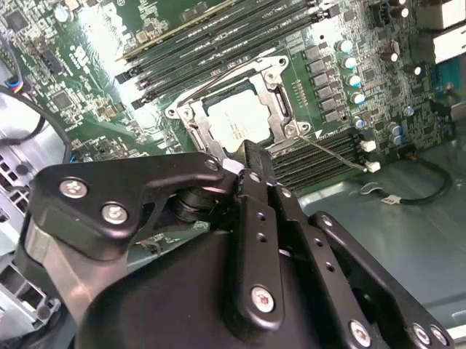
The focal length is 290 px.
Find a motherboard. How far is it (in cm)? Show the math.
Pixel: (141, 78)
Endpoints: (30, 97), (432, 97)
Size in the image = 432 - 30 = 402 px
True size: about 32.5 cm
Depth = focal length * true size / size in the image = 290 * 32.5 / 402 = 23.4 cm
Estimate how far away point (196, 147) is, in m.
0.24
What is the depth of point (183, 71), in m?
0.22
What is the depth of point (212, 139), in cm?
24.0
